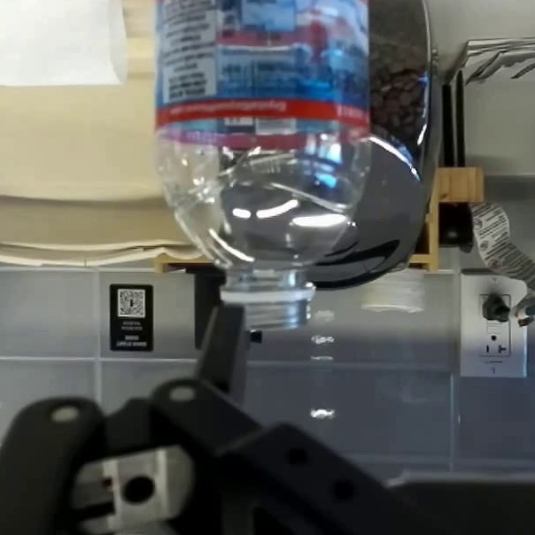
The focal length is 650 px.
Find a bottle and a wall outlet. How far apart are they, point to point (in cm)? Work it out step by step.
Bottle: pixel (264, 149), depth ≈ 16.5 cm
Wall outlet: pixel (492, 341), depth ≈ 68.0 cm
Gap in the image plane ≈ 24.2 cm
Depth gap = 68.0 - 16.5 = 51.5 cm
Distance = √(gap in the image plane² + depth gap²) = √(24.2² + 51.5²) = 56.9 cm
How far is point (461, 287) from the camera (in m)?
0.685
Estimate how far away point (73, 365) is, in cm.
73.3
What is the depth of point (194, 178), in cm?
17.3
